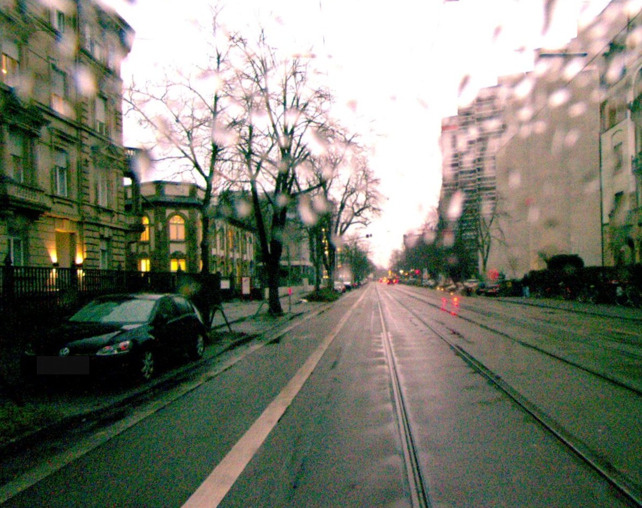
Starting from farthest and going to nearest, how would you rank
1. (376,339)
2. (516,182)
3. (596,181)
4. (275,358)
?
(516,182), (596,181), (376,339), (275,358)

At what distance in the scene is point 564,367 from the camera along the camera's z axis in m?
8.04

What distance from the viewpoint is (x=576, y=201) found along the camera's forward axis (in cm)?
4024

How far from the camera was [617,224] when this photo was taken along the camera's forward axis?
28.3 meters

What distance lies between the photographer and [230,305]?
1297 inches

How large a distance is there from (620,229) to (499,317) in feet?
51.4

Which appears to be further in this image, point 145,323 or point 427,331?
point 427,331

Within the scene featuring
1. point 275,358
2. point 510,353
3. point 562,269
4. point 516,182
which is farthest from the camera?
point 516,182

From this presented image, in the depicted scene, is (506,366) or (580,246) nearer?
(506,366)

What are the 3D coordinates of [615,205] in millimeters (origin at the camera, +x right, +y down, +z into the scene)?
(21386, -3595, 32219)

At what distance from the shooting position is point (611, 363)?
26.4ft

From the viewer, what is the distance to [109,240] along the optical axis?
2936 cm

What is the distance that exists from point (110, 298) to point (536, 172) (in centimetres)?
4974

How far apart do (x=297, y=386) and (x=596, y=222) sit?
4006 centimetres

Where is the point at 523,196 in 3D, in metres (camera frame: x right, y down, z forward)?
(27.26, -7.64, 61.51)

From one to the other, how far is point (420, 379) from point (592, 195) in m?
39.5

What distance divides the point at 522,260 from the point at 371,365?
58.2 m

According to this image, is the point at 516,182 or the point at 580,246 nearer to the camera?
the point at 580,246

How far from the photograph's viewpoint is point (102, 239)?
28.9 m

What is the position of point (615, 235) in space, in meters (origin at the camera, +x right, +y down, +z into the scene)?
(18.91, -1.23, 28.42)

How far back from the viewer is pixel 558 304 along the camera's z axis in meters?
24.0

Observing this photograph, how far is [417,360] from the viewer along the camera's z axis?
9350 millimetres

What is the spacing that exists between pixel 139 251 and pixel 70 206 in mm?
17366
